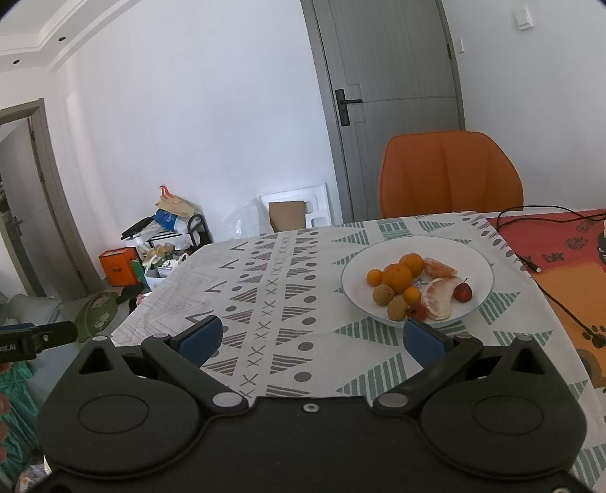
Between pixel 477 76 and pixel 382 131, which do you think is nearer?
pixel 477 76

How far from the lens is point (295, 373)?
29.6 centimetres

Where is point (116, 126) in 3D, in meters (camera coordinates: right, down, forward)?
(-1.614, -1.031, 1.754)

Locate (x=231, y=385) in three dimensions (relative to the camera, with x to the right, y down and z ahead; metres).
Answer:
(-0.092, 0.156, 0.293)

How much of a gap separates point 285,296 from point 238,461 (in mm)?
397

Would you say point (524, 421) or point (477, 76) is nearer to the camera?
point (524, 421)

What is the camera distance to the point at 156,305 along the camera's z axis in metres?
0.474

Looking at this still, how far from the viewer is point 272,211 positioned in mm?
1896

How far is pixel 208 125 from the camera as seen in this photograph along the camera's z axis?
1725 mm

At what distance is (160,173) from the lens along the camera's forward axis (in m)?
1.912

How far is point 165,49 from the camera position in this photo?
1.465 m

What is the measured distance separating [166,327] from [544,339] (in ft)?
1.762

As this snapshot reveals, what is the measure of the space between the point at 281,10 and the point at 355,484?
203.3 cm

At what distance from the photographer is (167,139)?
70.46 inches

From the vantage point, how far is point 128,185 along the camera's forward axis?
198.4 centimetres

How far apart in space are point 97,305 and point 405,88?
3.029 meters

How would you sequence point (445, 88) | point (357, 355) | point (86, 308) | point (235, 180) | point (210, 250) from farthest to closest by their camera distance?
point (86, 308) > point (235, 180) > point (445, 88) > point (210, 250) > point (357, 355)

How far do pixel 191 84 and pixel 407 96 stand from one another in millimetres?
1447

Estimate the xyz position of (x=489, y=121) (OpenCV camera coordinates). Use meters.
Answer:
(0.951, -0.689, 1.177)

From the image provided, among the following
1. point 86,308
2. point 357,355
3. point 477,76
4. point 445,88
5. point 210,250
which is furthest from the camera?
point 86,308

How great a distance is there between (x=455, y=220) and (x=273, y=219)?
148.2 centimetres

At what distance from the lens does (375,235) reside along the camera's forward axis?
21.93 inches

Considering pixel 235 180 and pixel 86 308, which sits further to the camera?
pixel 86 308
